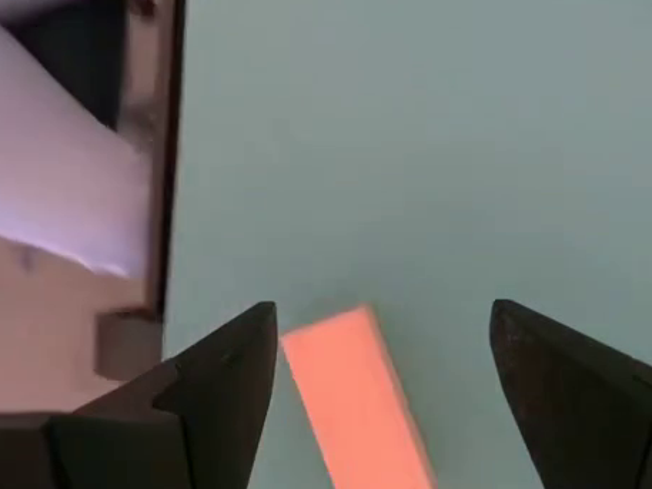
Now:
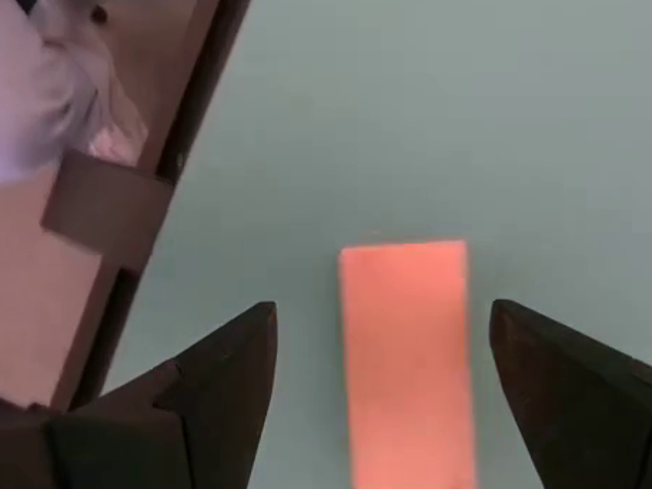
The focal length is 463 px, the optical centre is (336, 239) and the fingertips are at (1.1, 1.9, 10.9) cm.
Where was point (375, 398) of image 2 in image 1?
[336, 433]
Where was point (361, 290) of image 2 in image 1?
[301, 361]
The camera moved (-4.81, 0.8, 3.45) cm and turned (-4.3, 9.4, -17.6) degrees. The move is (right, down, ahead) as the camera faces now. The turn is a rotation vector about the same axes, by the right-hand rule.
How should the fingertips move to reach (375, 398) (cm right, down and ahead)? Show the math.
Match in image 1: (336, 433)
Lens distortion: small
Without the rotation = (336, 433) rotated by (4.3, -9.4, 17.6) degrees = (208, 377)
Parallax in x = 208 - 375 = -167 px
Pixels from centre = 208 - 336 = -128 px
Depth = (focal length * move right - pixels from centre * move ahead) / parallax = (463 * (-4.81) - (-128) * 3.45) / (-167) = (-2227.03 - (-441.6)) / (-167) = -1785.43 / (-167) = 10.7 cm
Right of the camera = (x - centre x) * depth / focal length = (375 - 336) * 10.7 / 463 = 0.9 cm
Down from the camera = (y - centre y) * depth / focal length = (398 - 239) * 10.7 / 463 = 3.7 cm
From the fingertips = (right, down, depth) - fingertips = (0.9, 3.7, 10.7) - (1.1, 1.9, 10.9) = (-0.2, 1.8, -0.2) cm
Between the fingers? maybe
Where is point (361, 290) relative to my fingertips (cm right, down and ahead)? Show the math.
Match in image 1: (301, 361)
Lens distortion: small
Without the rotation = (301, 361) rotated by (4.3, -9.4, 17.6) degrees = (194, 300)
Parallax in x = 194 - 361 = -167 px
Pixels from centre = 194 - 336 = -142 px
Depth = (focal length * move right - pixels from centre * move ahead) / parallax = (463 * (-4.81) - (-142) * 3.45) / (-167) = (-2227.03 - (-489.9)) / (-167) = -1737.13 / (-167) = 10.4 cm
Right of the camera = (x - centre x) * depth / focal length = (361 - 336) * 10.4 / 463 = 0.6 cm
Down from the camera = (y - centre y) * depth / focal length = (290 - 239) * 10.4 / 463 = 1.1 cm
From the fingertips = (right, down, depth) - fingertips = (0.6, 1.1, 10.4) - (1.1, 1.9, 10.9) = (-0.5, -0.8, -0.5) cm
Between the fingers? yes
